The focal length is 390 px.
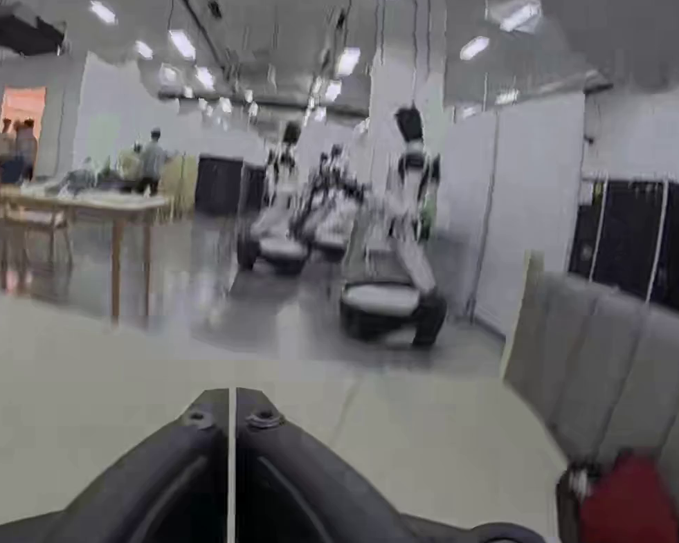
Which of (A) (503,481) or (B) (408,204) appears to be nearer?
(A) (503,481)

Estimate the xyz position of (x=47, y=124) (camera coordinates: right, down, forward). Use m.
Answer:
(-5.214, -2.664, 5.375)

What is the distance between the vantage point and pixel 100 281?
2853 mm

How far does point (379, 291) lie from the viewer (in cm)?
263.5

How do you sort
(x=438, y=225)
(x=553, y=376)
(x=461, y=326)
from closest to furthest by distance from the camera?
1. (x=553, y=376)
2. (x=461, y=326)
3. (x=438, y=225)

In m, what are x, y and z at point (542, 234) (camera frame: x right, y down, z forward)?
(1.472, -0.220, 2.637)

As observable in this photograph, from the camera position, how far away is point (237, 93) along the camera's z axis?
23.549ft

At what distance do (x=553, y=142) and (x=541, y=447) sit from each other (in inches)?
93.50

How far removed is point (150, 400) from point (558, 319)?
3.177ft

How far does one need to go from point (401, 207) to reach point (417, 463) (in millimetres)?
1911

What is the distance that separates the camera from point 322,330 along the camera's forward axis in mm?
2781

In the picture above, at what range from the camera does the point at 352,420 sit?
0.84 metres

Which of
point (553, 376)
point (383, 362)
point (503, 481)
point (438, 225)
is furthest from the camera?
point (438, 225)

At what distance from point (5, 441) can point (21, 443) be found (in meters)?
0.03

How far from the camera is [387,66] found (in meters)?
5.72

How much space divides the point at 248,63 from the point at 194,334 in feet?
22.11

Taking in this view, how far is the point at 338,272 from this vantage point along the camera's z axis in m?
4.62

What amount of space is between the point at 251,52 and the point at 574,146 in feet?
22.49

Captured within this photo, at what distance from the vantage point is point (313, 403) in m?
0.89

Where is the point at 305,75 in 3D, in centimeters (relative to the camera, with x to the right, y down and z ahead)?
(-53.8, -393.7, 726.0)

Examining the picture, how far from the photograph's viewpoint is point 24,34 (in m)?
4.26

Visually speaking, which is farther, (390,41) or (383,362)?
(390,41)

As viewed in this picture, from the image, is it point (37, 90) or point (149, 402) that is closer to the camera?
point (149, 402)
